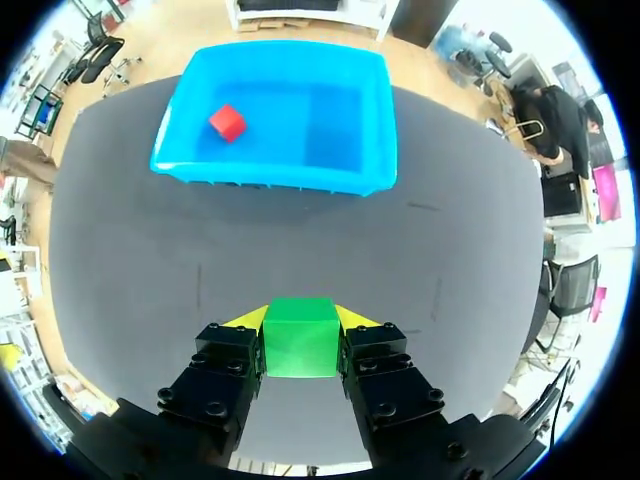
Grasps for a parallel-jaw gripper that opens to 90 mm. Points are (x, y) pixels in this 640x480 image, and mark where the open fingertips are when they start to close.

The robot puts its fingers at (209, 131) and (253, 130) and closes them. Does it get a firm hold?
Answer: Yes

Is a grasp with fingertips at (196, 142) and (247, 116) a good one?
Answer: No

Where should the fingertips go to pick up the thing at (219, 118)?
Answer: [[213, 142], [247, 113]]

